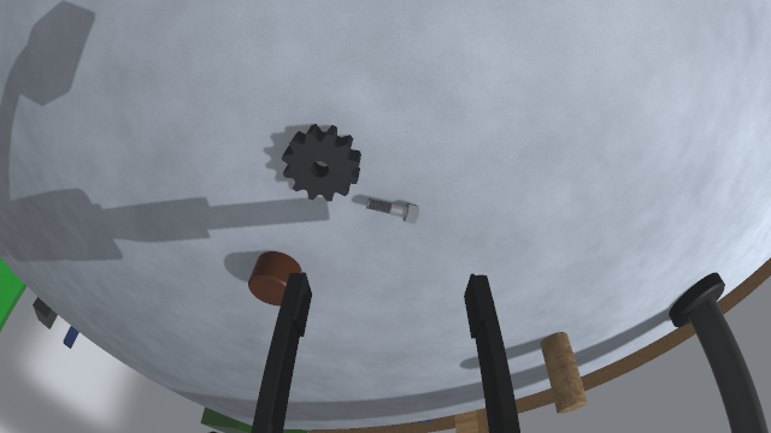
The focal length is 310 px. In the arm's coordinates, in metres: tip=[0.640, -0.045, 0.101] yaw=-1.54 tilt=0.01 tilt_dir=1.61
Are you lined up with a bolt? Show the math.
Bolt: at (394, 208)
Where the gripper would land: (390, 198)
Offset right in the image ≈ 0.003 m
Offset up in the image ≈ -0.001 m
Image right, in the arm's axes = (cos(yaw), sin(yaw)) = (cos(-1.54), sin(-1.54)) = (0.031, -1.000)
Image up, in the arm's axes = (-sin(yaw), cos(yaw)) = (1.000, 0.031)
Move = offset right × image right + offset up × image up = 0.003 × (0.031, -1.000) + (-0.001) × (1.000, 0.031) = (-0.001, -0.003) m
Goal = tip + move = (0.640, -0.045) + (-0.001, -0.003) = (0.639, -0.048) m
Distance to move = √((-0.001)² + (-0.003)²) = 0.003 m
Lined up (within 0.02 m)? 0.003 < 0.02, so yes
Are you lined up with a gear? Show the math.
Gear: at (328, 153)
Where the gripper would land: (390, 198)
Offset right in the image ≈ -0.027 m
Offset up in the image ≈ 0.032 m
Image right, in the arm's axes = (cos(yaw), sin(yaw)) = (cos(-1.54), sin(-1.54)) = (0.031, -1.000)
Image up, in the arm's axes = (-sin(yaw), cos(yaw)) = (1.000, 0.031)
Move = offset right × image right + offset up × image up = -0.027 × (0.031, -1.000) + 0.032 × (1.000, 0.031) = (0.031, 0.028) m
Goal = tip + move = (0.640, -0.045) + (0.031, 0.028) = (0.671, -0.017) m
Distance to move = √(0.031² + 0.028²) = 0.042 m
Lined up (within 0.02 m)? 0.042 ≥ 0.02, so no
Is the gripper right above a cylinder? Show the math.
Cylinder: at (271, 277)
Where the gripper would land: (390, 198)
Offset right in the image ≈ -0.069 m
Offset up in the image ≈ -0.042 m
Image right, in the arm's axes = (cos(yaw), sin(yaw)) = (cos(-1.54), sin(-1.54)) = (0.031, -1.000)
Image up, in the arm's axes = (-sin(yaw), cos(yaw)) = (1.000, 0.031)
Move = offset right × image right + offset up × image up = -0.069 × (0.031, -1.000) + (-0.042) × (1.000, 0.031) = (-0.044, 0.068) m
Goal = tip + move = (0.640, -0.045) + (-0.044, 0.068) = (0.596, 0.023) m
Distance to move = √((-0.044)² + 0.068²) = 0.081 m
Lined up (within 0.02 m)? 0.081 ≥ 0.02, so no
